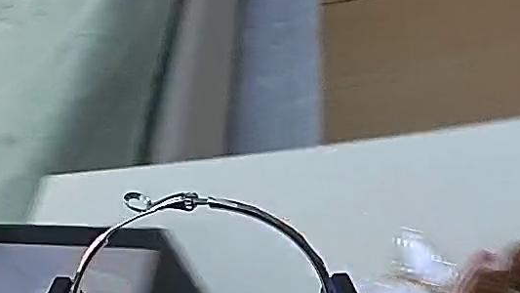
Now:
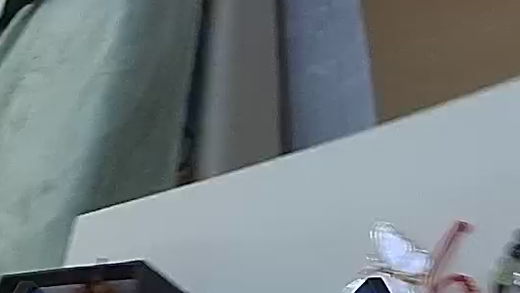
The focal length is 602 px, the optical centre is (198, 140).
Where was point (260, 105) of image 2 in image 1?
[211, 104]
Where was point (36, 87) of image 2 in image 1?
[4, 36]
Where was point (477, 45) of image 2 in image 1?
[432, 89]
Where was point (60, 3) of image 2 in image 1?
out of view
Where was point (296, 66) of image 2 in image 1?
[245, 75]
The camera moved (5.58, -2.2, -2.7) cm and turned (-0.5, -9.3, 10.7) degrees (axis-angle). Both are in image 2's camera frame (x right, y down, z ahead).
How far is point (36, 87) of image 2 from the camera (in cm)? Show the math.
Same point in image 1: (4, 36)
Lens distortion: too large to triangulate
Depth ≈ 60.4 cm
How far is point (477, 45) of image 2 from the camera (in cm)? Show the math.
Same point in image 1: (432, 89)
Lens distortion: too large to triangulate
Depth ≈ 87.6 cm
